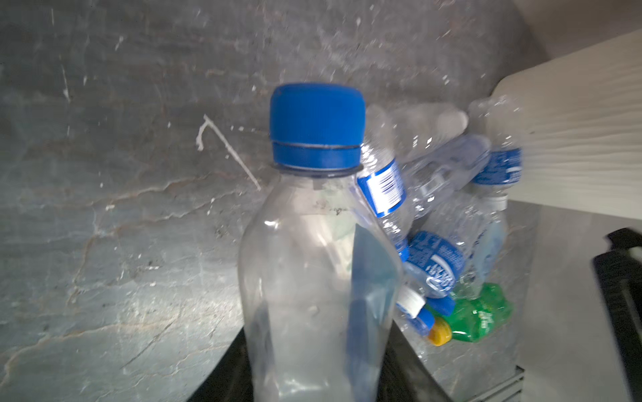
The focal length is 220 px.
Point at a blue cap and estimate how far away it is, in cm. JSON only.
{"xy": [317, 113], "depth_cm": 6.2}
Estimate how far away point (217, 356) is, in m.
0.193
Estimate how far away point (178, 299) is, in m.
0.175
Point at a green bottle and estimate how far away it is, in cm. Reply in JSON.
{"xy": [480, 314], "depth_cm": 31.6}
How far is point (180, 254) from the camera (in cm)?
17.4
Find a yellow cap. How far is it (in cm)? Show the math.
Pixel: (440, 335)
Endpoints: (436, 345), (446, 322)
Size in the image = √((446 - 436)² + (345 - 322)²) = 25 px
Actual size ≈ 3.2 cm
Depth = focal length · actual size / size in the image = 220 · 3.2 / 25 = 28.2 cm
